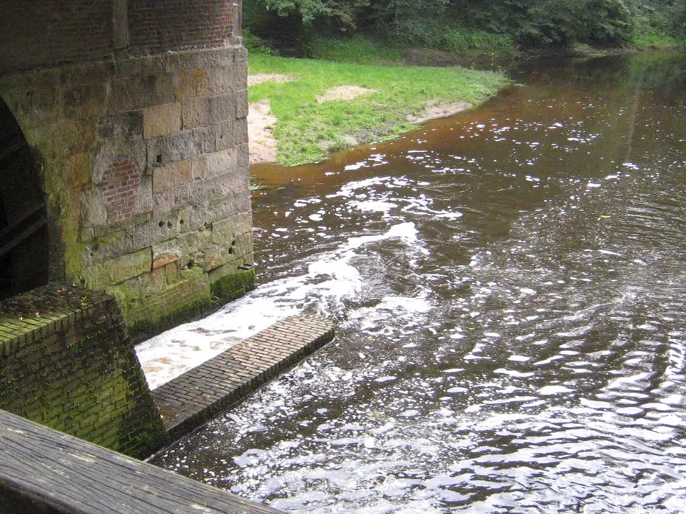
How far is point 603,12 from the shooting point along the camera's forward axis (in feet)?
114

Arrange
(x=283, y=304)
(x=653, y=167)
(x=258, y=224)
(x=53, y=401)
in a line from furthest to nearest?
(x=653, y=167) → (x=258, y=224) → (x=283, y=304) → (x=53, y=401)

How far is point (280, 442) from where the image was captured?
719cm

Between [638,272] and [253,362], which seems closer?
[253,362]

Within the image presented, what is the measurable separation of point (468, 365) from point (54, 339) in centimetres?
413

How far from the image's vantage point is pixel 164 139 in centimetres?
852

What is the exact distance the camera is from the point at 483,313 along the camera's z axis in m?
10.2

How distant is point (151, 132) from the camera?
8.35 m

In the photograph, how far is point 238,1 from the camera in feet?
30.5

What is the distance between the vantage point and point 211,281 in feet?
31.7

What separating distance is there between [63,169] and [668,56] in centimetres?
3135

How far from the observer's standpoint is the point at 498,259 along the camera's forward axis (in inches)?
475

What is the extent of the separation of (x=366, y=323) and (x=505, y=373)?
5.51 feet

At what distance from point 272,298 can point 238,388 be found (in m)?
2.60

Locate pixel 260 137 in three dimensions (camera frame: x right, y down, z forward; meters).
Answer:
(-1.64, -2.37, 18.03)

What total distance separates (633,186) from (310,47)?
50.5ft

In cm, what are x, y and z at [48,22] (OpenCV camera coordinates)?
(-234, -187, 707)

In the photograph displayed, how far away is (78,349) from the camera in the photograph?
6404 mm

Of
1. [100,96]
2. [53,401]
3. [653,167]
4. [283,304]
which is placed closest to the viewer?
[53,401]

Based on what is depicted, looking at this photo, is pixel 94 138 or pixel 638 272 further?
pixel 638 272

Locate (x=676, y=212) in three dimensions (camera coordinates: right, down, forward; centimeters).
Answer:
(512, -70, 1450)

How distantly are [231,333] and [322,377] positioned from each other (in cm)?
123
